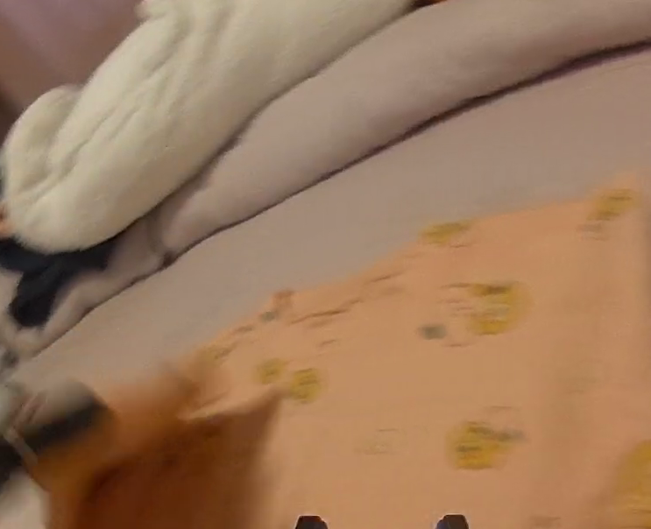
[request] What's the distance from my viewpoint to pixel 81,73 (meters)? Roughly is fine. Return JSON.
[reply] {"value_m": 1.28}
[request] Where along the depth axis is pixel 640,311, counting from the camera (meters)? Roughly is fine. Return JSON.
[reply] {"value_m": 0.17}
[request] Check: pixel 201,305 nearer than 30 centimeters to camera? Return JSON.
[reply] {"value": false}
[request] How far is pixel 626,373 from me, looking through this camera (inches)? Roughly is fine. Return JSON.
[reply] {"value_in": 6}
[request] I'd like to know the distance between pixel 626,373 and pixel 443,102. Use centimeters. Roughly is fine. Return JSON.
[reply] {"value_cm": 28}
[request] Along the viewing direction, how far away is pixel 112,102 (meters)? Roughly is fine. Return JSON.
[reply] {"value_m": 0.45}
